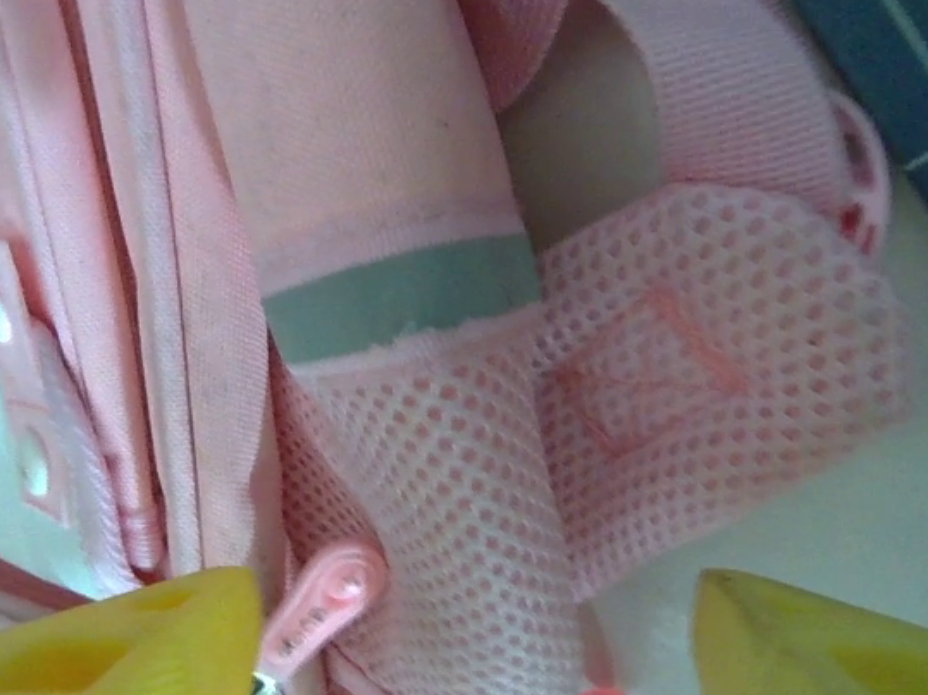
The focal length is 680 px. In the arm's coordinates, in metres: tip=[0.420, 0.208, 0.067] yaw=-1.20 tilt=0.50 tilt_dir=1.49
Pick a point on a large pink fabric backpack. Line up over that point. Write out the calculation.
Large pink fabric backpack: pixel (193, 153)
Going straight down, the gripper lands at: (477, 602)
Offset right in the image ≈ -0.048 m
Offset up in the image ≈ 0.061 m
Image right, in the arm's axes = (cos(yaw), sin(yaw)) = (cos(-1.20), sin(-1.20)) = (0.362, -0.932)
Image up, in the arm's axes = (-sin(yaw), cos(yaw)) = (0.932, 0.362)
Move = offset right × image right + offset up × image up = -0.048 × (0.362, -0.932) + 0.061 × (0.932, 0.362) = (0.039, 0.067) m
Target = tip + move = (0.420, 0.208) + (0.039, 0.067) = (0.459, 0.275) m
Distance to move = √(0.039² + 0.067²) = 0.078 m
Lined up already (within 0.02 m)? 0.078 ≥ 0.02, so no
